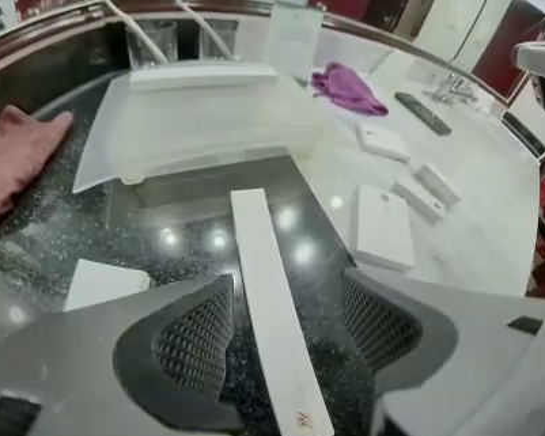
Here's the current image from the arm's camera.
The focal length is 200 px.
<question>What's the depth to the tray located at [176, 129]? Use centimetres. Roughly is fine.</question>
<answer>Roughly 16 cm</answer>
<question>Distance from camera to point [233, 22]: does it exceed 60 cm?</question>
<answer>No</answer>
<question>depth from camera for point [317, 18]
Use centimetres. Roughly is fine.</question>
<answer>Roughly 24 cm</answer>
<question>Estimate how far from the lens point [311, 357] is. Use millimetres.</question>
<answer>Roughly 138 mm</answer>
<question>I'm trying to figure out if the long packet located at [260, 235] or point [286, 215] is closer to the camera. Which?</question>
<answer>The long packet located at [260, 235]</answer>
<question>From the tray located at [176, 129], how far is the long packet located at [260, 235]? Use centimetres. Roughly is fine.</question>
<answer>Roughly 12 cm</answer>
